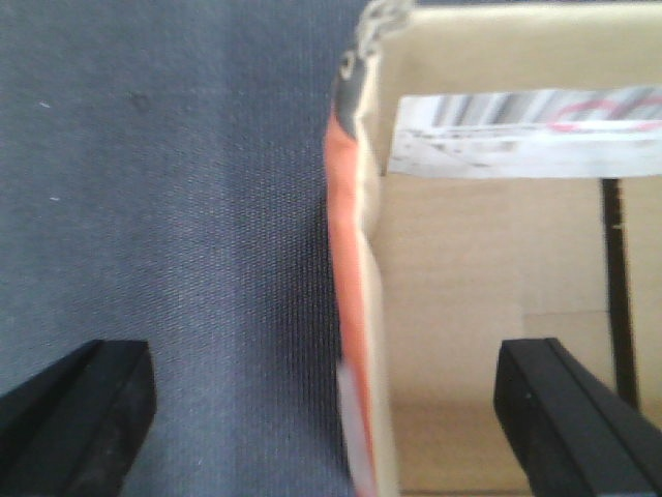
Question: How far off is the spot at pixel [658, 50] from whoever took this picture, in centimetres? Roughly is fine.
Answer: Around 10 centimetres.

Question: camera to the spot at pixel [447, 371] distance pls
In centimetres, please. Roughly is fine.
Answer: Maybe 23 centimetres.

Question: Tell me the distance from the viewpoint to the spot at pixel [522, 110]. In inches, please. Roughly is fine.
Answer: I'd estimate 5 inches.

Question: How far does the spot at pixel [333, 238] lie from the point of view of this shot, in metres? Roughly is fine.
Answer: Its depth is about 0.12 metres.

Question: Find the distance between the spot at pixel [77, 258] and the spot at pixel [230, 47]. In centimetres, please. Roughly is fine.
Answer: 12 centimetres or so.

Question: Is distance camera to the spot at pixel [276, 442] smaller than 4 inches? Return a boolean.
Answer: False

